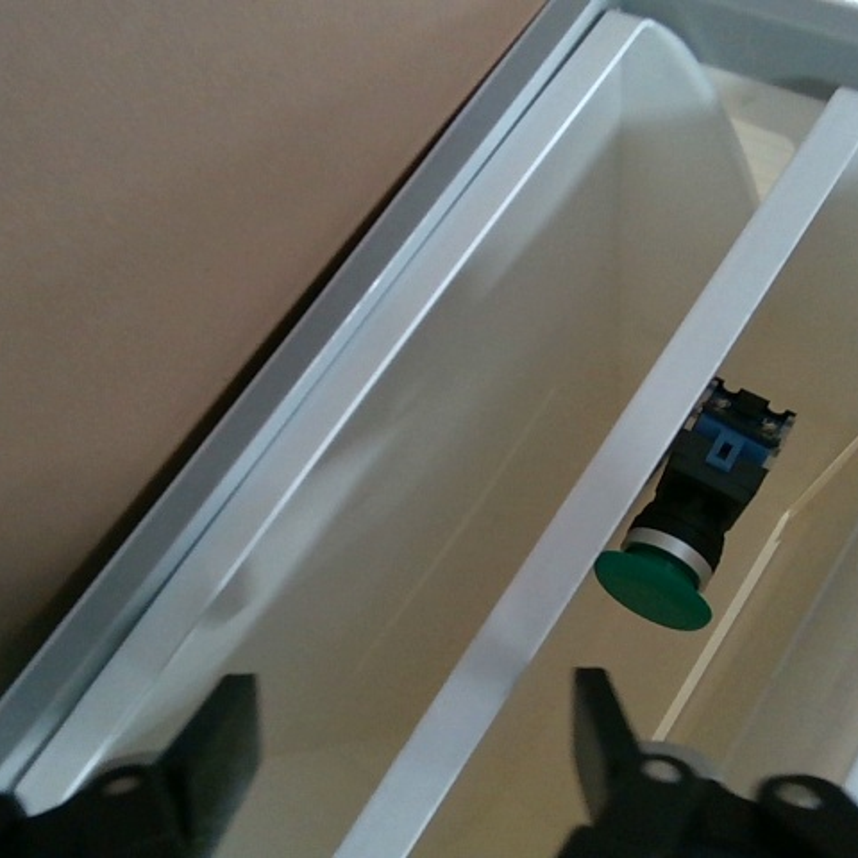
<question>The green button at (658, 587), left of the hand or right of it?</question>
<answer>right</answer>
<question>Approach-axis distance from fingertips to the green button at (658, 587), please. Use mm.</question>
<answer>50 millimeters</answer>
